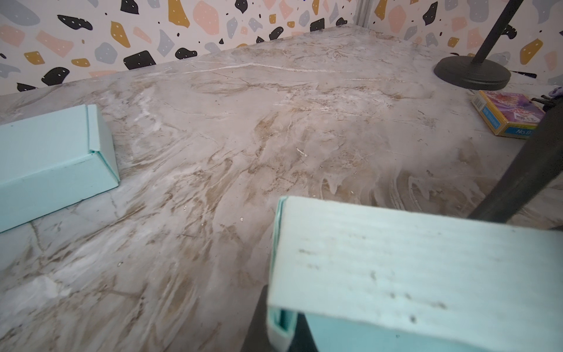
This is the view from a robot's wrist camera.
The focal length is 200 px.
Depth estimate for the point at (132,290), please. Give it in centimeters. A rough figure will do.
15 centimeters.

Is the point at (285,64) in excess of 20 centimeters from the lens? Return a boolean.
True

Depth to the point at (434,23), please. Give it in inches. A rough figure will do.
21 inches.

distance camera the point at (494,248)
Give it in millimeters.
66 millimeters.

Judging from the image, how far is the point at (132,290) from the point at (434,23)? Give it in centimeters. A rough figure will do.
80 centimeters.

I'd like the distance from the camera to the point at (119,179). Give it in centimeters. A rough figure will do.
22 centimeters.

